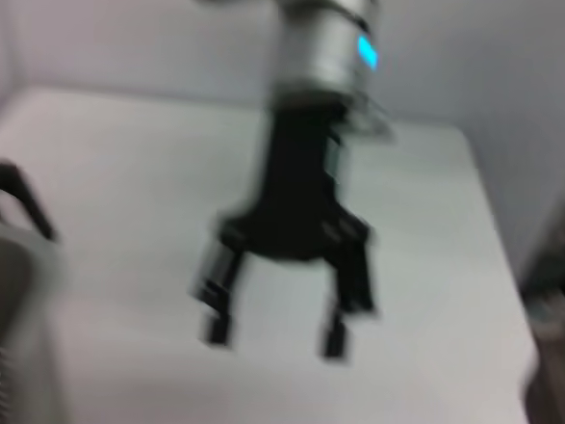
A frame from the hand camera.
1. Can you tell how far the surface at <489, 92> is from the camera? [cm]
74.6
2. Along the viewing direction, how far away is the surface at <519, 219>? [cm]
86.3
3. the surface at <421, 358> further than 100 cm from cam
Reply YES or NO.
NO
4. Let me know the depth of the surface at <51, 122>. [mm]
691
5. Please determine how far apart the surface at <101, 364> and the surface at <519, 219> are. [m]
0.650
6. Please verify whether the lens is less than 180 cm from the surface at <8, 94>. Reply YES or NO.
YES
